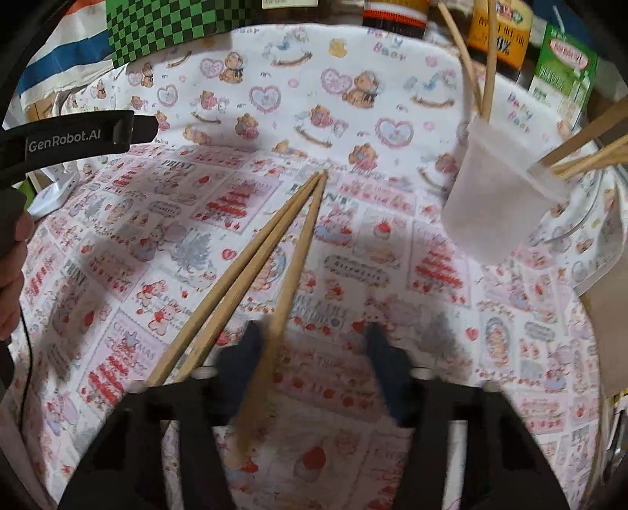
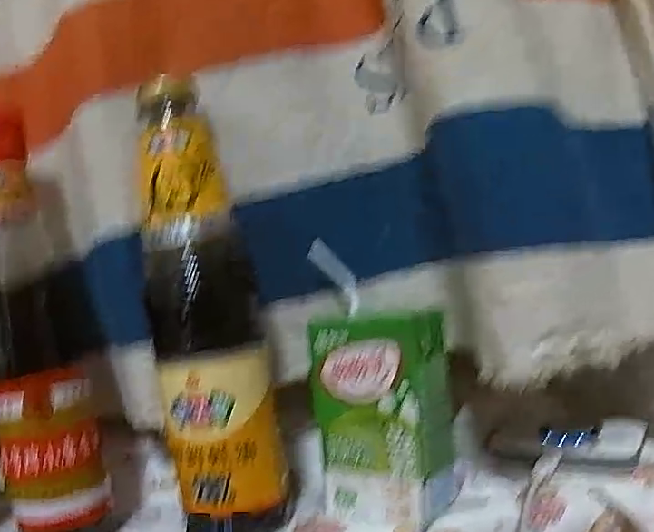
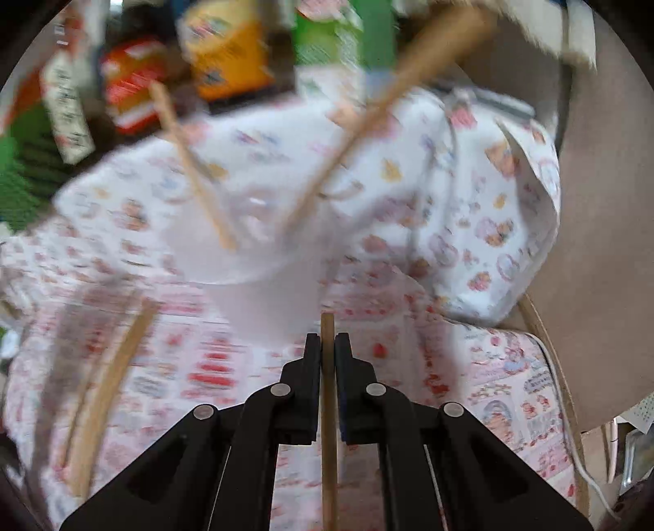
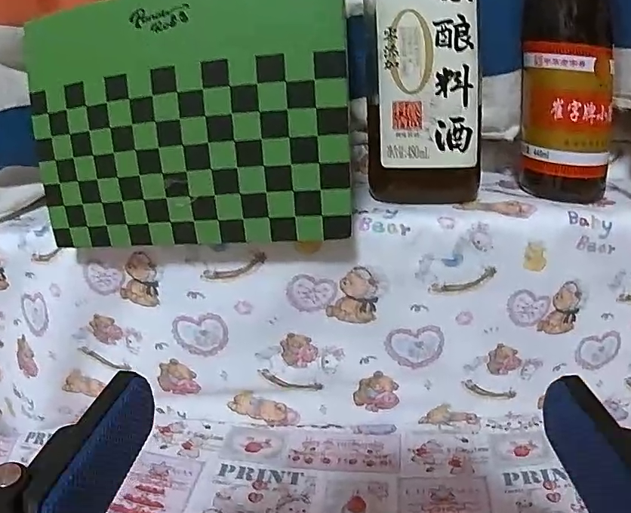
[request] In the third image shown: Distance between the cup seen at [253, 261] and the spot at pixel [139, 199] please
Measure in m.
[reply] 0.169 m.
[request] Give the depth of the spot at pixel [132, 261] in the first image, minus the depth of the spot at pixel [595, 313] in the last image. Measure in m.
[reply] -0.114 m.
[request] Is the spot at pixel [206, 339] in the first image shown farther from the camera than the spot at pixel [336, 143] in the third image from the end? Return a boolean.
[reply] False
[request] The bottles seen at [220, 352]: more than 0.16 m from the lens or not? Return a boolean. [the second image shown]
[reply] True
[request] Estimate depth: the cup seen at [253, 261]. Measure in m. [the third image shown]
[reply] 0.114 m.
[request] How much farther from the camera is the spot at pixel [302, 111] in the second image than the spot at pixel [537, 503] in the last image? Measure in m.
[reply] 0.103 m.
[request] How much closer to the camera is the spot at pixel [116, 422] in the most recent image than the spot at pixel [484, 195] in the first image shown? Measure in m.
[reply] 0.046 m.
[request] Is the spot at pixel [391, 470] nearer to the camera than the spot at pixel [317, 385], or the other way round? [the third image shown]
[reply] The spot at pixel [391, 470].
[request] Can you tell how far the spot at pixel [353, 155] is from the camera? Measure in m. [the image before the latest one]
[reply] 0.165 m.
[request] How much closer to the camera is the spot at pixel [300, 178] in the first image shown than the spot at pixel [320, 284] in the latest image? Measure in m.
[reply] 0.048 m.
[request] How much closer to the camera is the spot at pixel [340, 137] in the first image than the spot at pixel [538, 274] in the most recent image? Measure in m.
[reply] 0.038 m.
